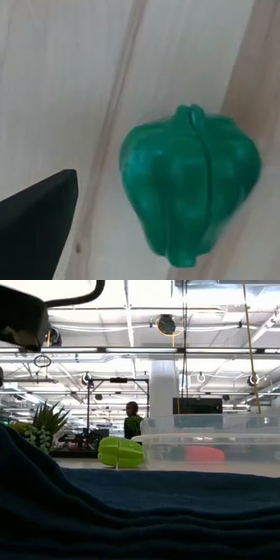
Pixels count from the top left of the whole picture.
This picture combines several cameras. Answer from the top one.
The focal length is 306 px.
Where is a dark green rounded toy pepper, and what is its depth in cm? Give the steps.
Position in the image: (191, 183)
Edge pixels: (143, 229), (222, 116)
Apparent size = √((222 - 143)² + (229 - 116)²) = 138 px
True size ≈ 5.4 cm
Depth = focal length · true size / apparent size = 306 · 5.4 / 138 = 12.0 cm
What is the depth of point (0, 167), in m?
0.14
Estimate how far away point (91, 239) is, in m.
0.15
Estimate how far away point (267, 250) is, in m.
0.15
